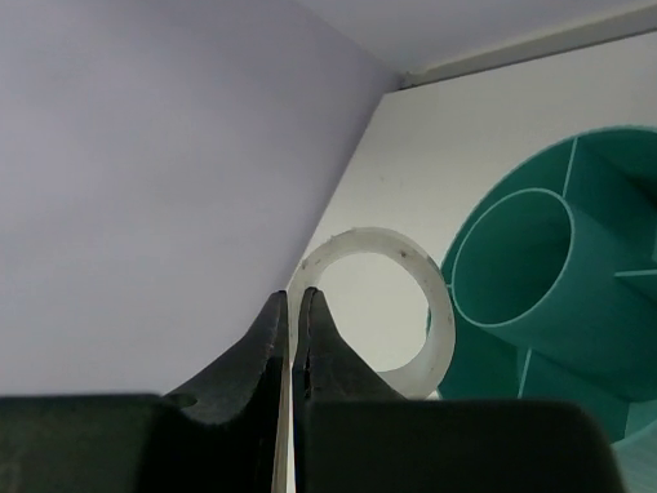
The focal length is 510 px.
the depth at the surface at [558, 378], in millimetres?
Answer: 212mm
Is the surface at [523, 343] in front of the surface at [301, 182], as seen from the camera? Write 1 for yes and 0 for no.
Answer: 1
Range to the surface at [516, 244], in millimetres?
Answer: 240mm
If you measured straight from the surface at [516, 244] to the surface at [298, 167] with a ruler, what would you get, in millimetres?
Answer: 533mm
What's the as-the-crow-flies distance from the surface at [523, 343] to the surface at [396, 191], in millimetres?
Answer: 388mm
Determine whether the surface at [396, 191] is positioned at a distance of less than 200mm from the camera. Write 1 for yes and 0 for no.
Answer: 0
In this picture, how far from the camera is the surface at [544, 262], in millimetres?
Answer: 248mm
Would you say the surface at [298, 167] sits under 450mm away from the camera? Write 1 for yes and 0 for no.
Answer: 0
